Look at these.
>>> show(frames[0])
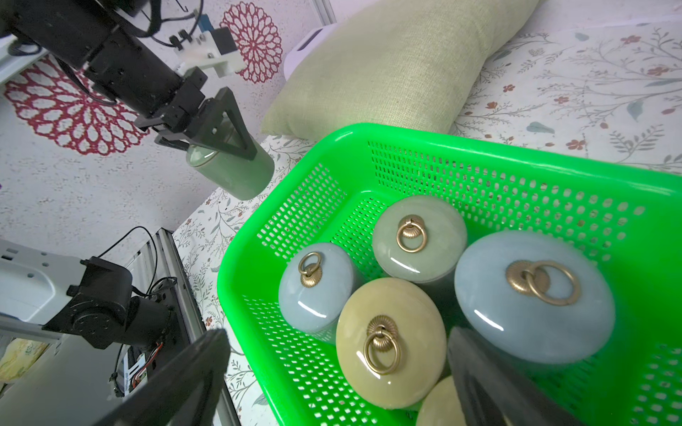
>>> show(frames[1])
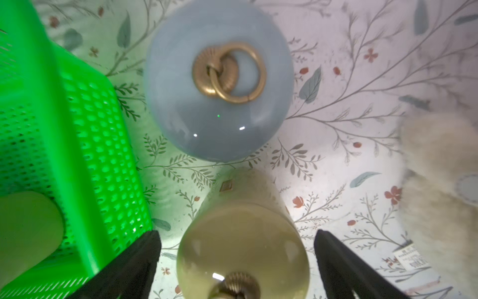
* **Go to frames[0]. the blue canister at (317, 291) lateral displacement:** left by 0.8 inches
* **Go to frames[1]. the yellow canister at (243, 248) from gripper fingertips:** 0.3 inches
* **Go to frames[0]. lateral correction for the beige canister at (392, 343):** right
